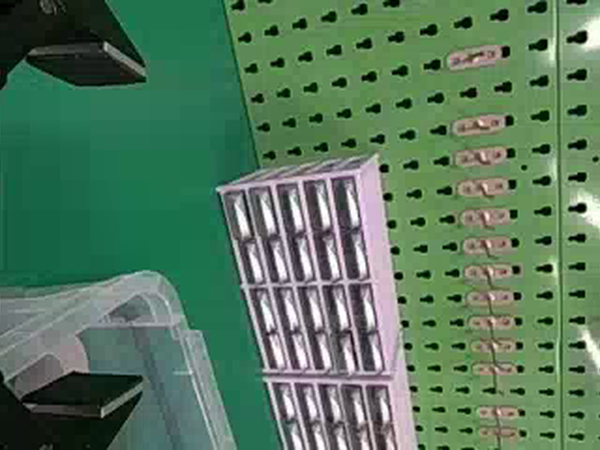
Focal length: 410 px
Which one is closer to the lens, pixel <315, 411> or pixel <143, 424>, in this image? Pixel <143, 424> is closer to the camera.
What's the depth to pixel <599, 107>? In centimetres, please. Depth: 54.8 cm.
Verify: pixel <407, 330> has smaller depth from the camera than pixel <120, 137>. Reply YES or NO. NO.
Report the point-to-point distance between pixel <338, 179> and pixel <143, 424>. In centimetres, please. Close to 36.6 cm.
